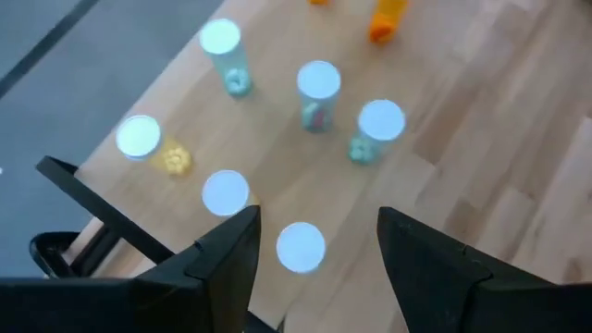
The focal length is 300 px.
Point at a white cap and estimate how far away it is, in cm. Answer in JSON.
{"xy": [301, 240], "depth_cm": 16.2}
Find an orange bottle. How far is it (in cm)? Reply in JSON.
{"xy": [385, 30], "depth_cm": 24.7}
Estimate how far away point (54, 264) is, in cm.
32.5
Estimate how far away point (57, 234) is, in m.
0.362
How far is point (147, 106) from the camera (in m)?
0.250
